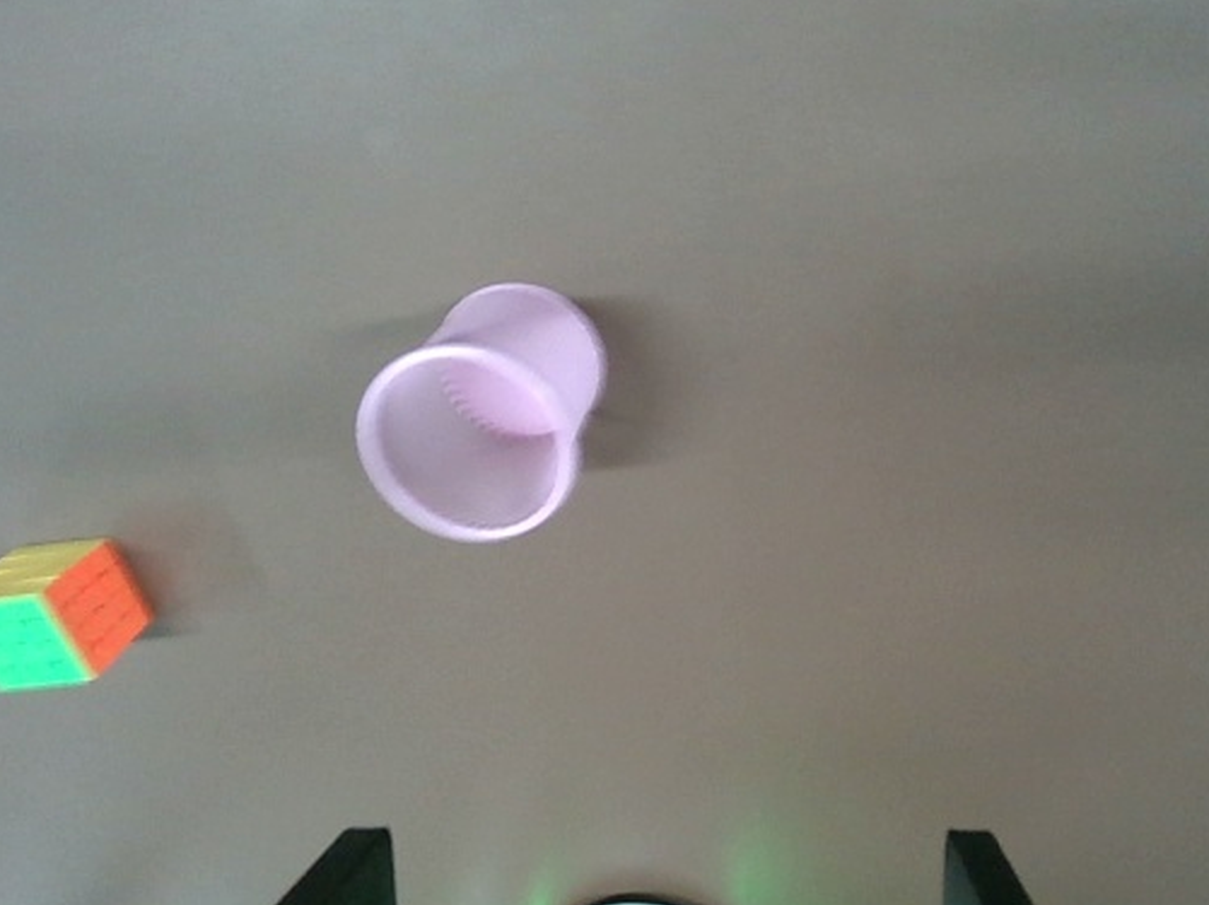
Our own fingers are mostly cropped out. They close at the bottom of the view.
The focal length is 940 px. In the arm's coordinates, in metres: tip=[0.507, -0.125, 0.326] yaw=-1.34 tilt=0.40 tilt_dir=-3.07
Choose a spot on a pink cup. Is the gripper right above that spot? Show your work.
Pink cup: pixel (471, 418)
Where the gripper would land: (751, 344)
Error right in the picture ≈ -0.145 m
Error up in the picture ≈ -0.038 m
Picture right, in the arm's axes = (cos(yaw), sin(yaw)) = (cos(-1.34), sin(-1.34)) = (0.229, -0.973)
Picture up, in the arm's axes = (-sin(yaw), cos(yaw)) = (0.973, 0.229)
Move = error right × picture right + error up × picture up = -0.145 × (0.229, -0.973) + (-0.038) × (0.973, 0.229) = (-0.070, 0.132) m
New position = tip + move = (0.507, -0.125) + (-0.070, 0.132) = (0.437, 0.007) m
Distance to move = √((-0.070)² + 0.132²) = 0.149 m
Lined up (within 0.02 m)? 0.149 ≥ 0.02, so no
